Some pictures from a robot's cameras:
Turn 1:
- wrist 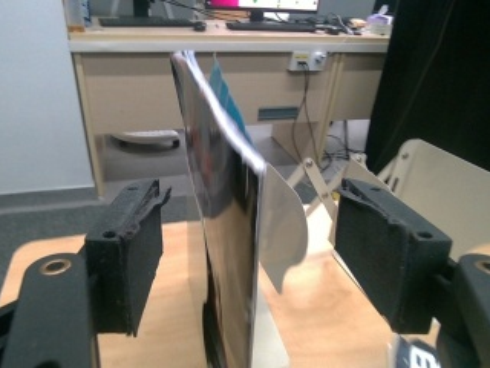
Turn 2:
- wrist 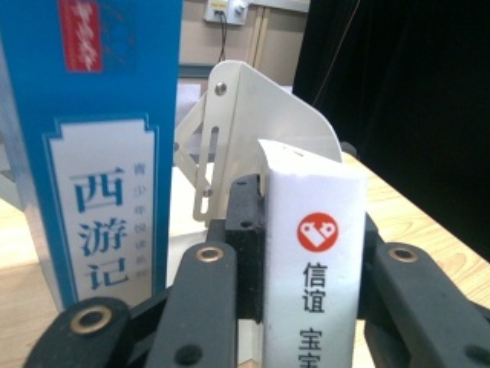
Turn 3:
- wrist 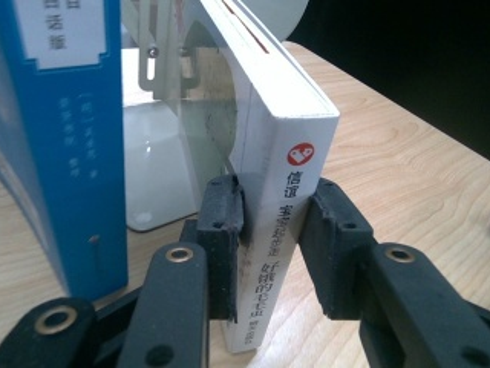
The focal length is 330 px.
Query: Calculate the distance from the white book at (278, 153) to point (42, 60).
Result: 0.2 ft
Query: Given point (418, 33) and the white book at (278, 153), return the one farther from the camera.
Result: point (418, 33)
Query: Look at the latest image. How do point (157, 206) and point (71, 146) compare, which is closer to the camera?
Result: point (71, 146)
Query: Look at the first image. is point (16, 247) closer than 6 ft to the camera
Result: yes
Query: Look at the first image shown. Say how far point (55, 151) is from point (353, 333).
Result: 4.7 ft
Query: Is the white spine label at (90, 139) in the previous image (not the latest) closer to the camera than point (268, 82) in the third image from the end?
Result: yes
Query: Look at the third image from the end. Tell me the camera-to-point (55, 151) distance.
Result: 4.6 ft
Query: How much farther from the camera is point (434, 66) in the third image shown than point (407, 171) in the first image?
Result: 1.5 ft
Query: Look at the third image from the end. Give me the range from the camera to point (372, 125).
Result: 5.3 ft
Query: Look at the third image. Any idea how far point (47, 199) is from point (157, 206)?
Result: 0.3 ft
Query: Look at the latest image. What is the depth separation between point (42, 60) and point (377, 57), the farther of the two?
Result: 3.4 ft
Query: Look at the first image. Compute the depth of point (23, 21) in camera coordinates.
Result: 3.7 ft
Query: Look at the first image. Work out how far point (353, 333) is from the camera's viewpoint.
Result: 1.2 ft
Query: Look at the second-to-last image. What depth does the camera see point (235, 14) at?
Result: 4.5 ft
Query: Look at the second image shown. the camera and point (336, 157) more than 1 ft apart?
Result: no
